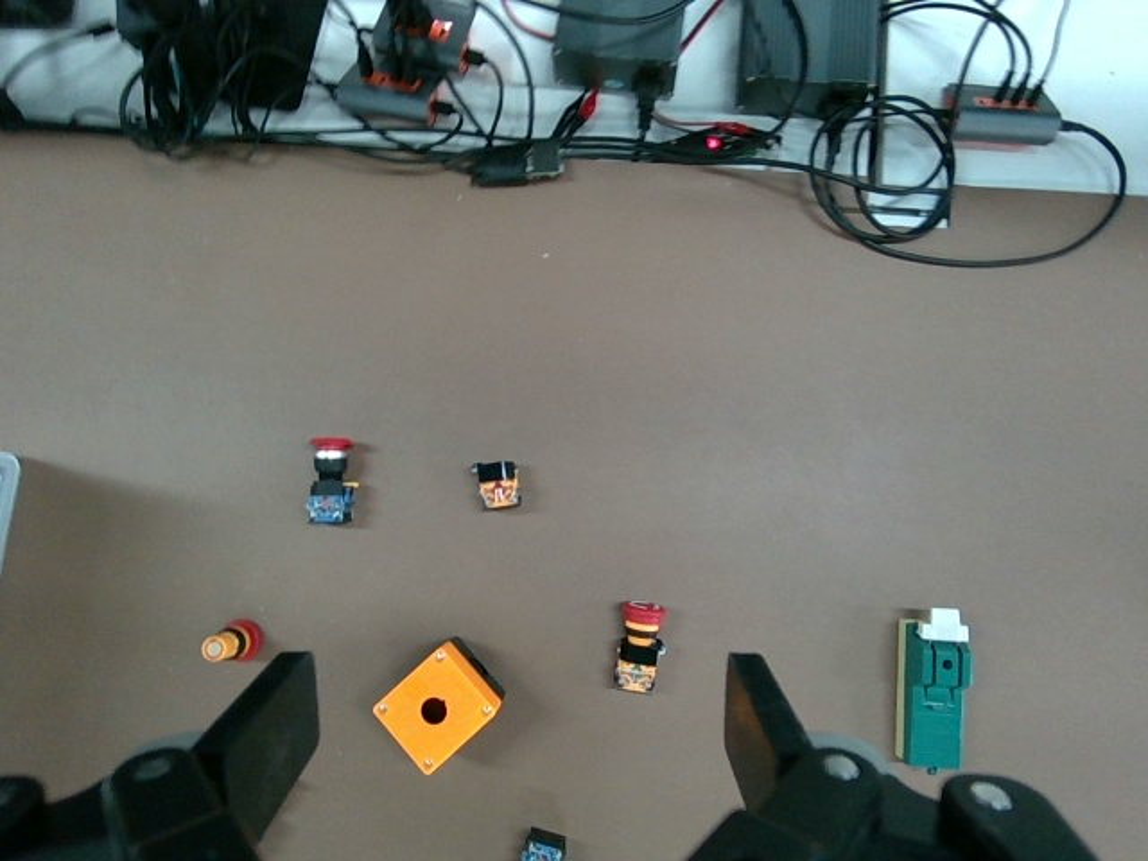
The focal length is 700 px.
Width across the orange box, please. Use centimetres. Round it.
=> 9
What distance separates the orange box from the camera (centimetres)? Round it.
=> 58
